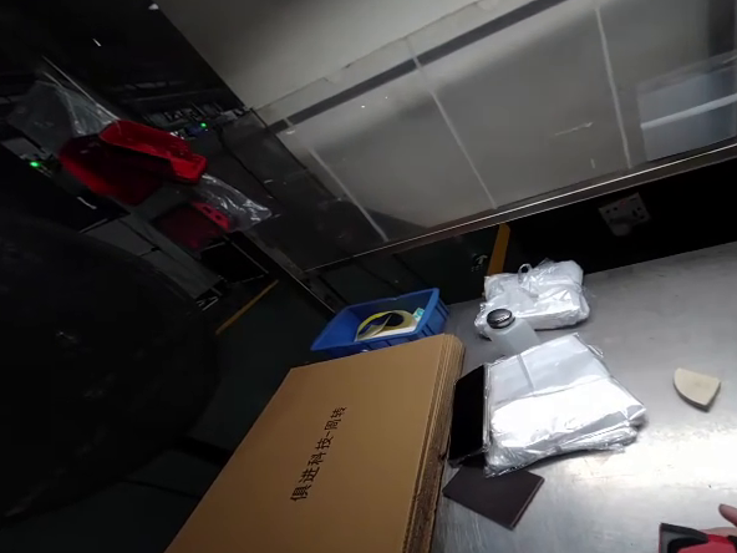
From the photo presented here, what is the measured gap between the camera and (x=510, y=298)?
637 mm

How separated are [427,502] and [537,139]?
2.135ft

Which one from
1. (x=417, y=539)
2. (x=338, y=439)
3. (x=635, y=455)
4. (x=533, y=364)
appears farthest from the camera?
(x=338, y=439)

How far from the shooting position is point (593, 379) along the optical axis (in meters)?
0.405

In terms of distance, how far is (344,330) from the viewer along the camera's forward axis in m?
0.854

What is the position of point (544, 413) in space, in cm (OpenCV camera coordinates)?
(19.6, 20.7, 39.4)

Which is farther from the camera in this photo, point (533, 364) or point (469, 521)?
point (533, 364)

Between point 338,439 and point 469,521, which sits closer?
point 469,521

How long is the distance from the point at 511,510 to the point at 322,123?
0.733 meters

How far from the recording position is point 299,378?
73.4 centimetres

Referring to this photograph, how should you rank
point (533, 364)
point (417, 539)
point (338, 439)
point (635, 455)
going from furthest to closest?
point (338, 439) → point (533, 364) → point (417, 539) → point (635, 455)

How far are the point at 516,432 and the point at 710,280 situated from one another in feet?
1.447

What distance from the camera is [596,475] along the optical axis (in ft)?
1.032

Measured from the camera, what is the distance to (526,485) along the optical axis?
34.5cm

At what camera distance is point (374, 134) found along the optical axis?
69.9cm

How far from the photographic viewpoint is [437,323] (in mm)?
744

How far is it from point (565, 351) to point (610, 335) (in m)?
0.085

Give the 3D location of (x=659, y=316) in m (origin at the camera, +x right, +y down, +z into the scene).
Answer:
(0.412, 0.066, 0.477)

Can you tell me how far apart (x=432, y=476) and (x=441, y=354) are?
0.239 metres

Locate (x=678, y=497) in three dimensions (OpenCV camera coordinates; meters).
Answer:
(0.274, 0.264, 0.253)

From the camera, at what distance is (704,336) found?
401 mm

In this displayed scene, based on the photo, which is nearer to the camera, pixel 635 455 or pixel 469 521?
pixel 635 455

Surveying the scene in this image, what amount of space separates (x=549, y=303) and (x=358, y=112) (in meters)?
0.468
